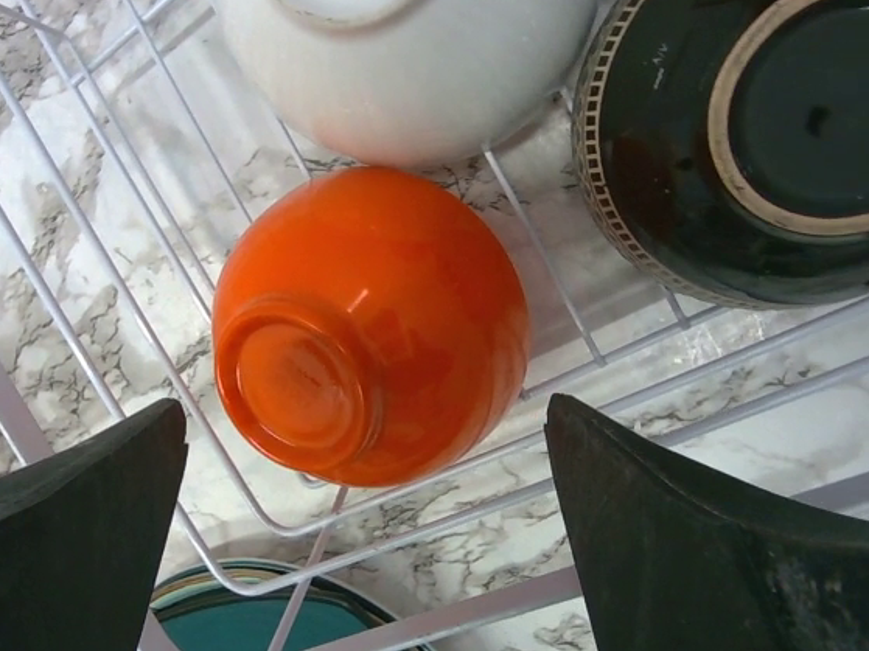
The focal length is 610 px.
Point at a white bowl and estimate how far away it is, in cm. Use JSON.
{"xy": [401, 59], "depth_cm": 14.9}
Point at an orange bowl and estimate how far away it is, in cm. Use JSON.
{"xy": [370, 308], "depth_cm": 16.4}
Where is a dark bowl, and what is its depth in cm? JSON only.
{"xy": [729, 126], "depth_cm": 13.1}
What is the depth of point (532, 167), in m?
0.23
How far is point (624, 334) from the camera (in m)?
0.23
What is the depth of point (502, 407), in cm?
19.3
